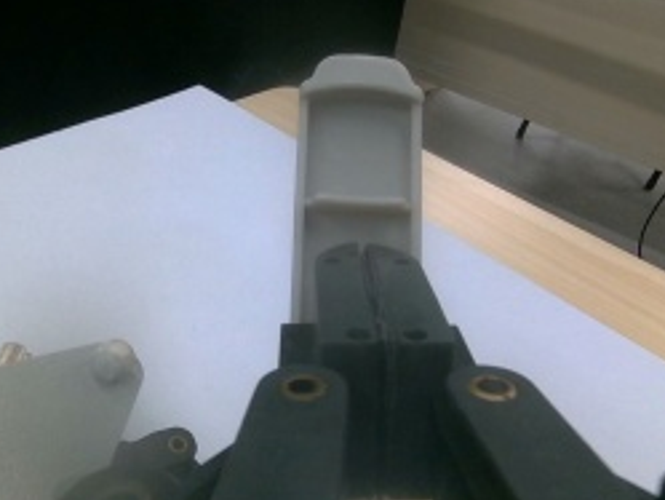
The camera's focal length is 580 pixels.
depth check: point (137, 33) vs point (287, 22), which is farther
point (287, 22)

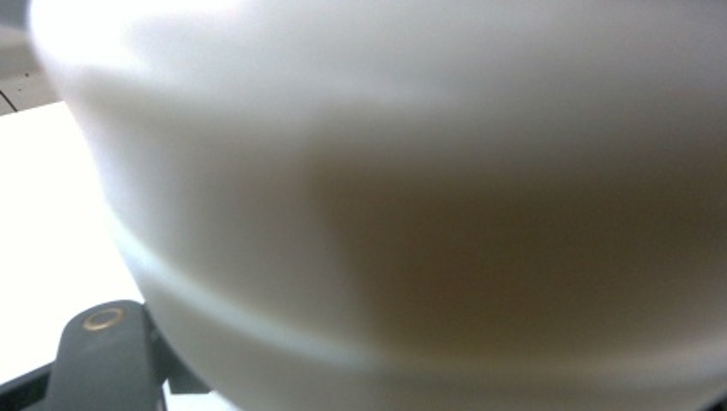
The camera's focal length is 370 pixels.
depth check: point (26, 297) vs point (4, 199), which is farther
point (4, 199)

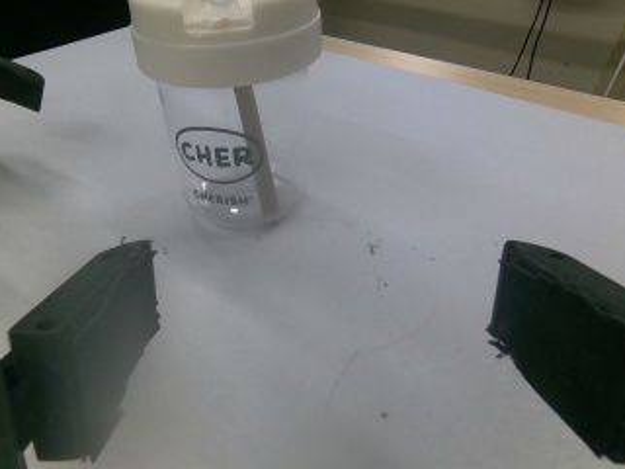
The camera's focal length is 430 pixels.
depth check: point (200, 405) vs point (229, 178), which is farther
point (229, 178)

